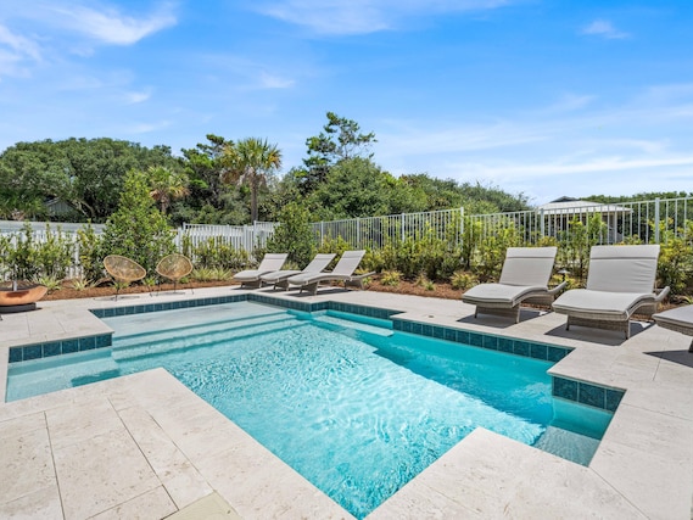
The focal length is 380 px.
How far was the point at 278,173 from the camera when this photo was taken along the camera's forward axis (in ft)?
79.2

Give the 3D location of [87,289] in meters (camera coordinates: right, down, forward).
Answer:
(-6.16, 0.69, 8.65)

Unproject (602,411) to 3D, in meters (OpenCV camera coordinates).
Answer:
(1.96, 1.16, 3.01)

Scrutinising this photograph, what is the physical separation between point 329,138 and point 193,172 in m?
11.7

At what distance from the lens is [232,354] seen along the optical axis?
4.84 m

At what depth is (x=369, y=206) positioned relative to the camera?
17.4 meters

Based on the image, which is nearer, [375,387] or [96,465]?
[96,465]

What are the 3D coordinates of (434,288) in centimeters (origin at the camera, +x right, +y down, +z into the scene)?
(196, 63, 864)

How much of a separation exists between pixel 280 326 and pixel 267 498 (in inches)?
194

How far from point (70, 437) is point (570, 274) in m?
7.63

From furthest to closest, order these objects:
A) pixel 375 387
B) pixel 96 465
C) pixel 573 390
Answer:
pixel 375 387 > pixel 573 390 > pixel 96 465

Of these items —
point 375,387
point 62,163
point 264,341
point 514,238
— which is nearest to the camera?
point 375,387

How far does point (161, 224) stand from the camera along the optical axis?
9.80 metres

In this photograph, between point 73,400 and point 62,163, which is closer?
point 73,400

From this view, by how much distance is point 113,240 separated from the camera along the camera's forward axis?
30.1ft

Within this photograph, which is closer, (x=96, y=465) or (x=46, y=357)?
(x=96, y=465)

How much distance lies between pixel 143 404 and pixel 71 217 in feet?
112

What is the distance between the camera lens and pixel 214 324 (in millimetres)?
6531

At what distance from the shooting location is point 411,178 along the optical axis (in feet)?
95.2

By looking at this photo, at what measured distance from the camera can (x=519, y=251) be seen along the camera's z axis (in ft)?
20.3

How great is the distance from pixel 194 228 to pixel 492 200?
884 inches

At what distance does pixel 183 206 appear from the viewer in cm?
2773

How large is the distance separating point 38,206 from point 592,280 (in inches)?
1332
